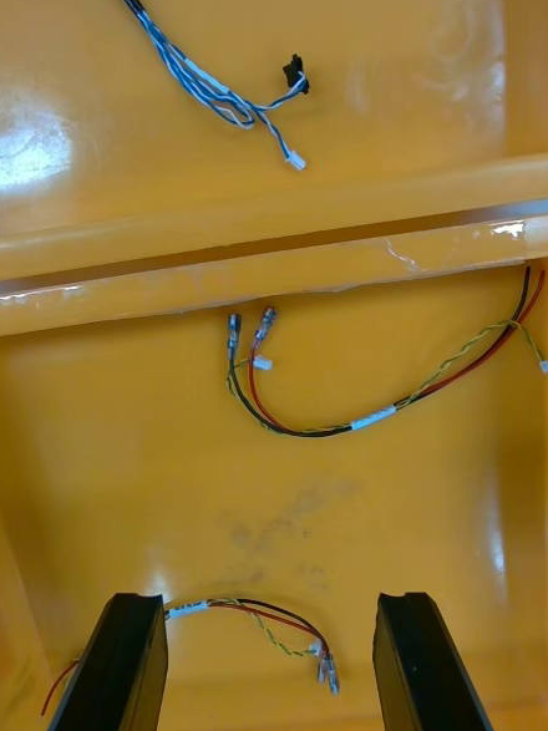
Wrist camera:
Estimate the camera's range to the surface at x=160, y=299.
0.177 m

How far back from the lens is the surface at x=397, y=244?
0.171 m

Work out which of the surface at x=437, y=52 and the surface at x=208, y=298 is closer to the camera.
the surface at x=208, y=298

